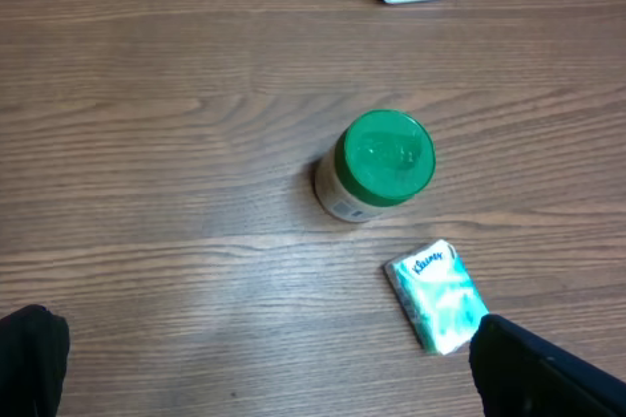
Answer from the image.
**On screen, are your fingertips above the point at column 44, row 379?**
yes

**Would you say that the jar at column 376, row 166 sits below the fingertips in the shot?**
no

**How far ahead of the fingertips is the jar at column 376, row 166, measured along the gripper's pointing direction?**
19.0 cm

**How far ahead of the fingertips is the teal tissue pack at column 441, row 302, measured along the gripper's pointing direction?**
18.0 cm

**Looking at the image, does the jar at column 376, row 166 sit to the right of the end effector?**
yes

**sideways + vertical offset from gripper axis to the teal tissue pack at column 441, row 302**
right 13.2 cm / down 15.3 cm

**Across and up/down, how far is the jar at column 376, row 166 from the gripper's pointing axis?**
right 7.3 cm / down 4.6 cm

